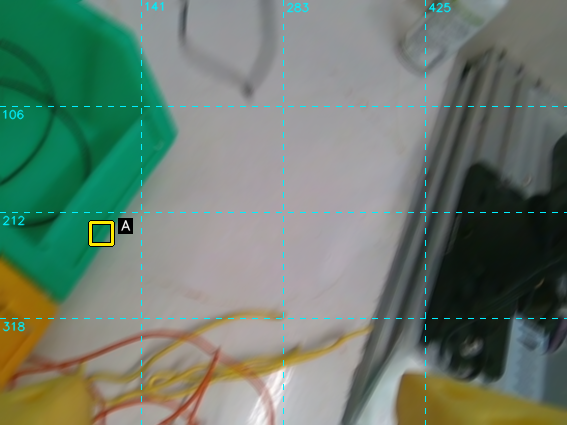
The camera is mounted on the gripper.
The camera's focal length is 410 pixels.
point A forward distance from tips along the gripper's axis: 0.12 metres
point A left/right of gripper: Left
